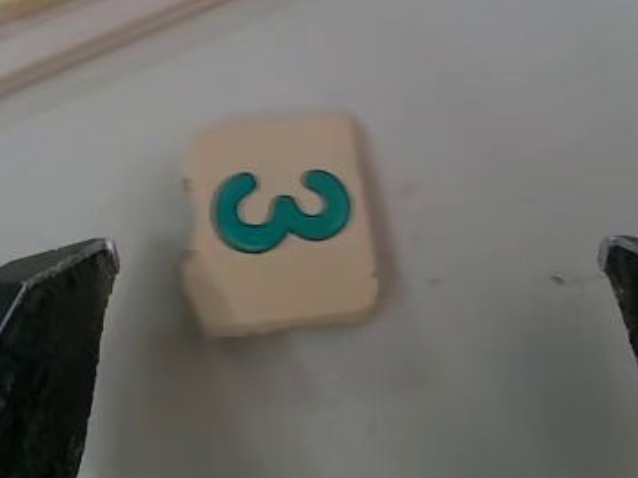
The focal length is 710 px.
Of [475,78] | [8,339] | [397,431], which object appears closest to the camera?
[8,339]

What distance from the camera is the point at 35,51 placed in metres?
0.12

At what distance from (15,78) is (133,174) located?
30mm

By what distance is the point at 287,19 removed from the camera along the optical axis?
0.13m

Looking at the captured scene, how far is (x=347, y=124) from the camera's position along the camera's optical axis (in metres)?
0.12

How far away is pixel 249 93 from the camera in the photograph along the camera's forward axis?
0.12 metres

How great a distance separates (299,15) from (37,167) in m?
0.05

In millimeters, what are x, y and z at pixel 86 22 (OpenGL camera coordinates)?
(-43, 40, -127)

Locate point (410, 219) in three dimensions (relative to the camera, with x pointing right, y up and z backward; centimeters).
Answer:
(1.4, 0.3, -11.1)

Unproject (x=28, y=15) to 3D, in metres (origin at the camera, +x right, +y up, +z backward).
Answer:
(-0.054, 0.042, -0.128)

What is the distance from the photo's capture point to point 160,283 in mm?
106

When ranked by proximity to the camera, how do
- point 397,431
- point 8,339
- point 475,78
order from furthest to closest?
point 475,78, point 397,431, point 8,339

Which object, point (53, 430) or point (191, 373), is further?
point (191, 373)

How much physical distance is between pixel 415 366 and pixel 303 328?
0.055 feet

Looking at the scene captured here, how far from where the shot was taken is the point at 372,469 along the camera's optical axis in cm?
9.6

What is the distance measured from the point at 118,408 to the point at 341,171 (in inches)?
1.91

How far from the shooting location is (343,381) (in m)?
0.10

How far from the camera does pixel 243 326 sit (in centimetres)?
10.2

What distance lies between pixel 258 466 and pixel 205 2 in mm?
83

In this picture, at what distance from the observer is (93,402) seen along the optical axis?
0.10 m

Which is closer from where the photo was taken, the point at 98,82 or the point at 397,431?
the point at 397,431

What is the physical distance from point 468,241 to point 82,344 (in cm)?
5.8

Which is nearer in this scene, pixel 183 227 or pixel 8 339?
pixel 8 339
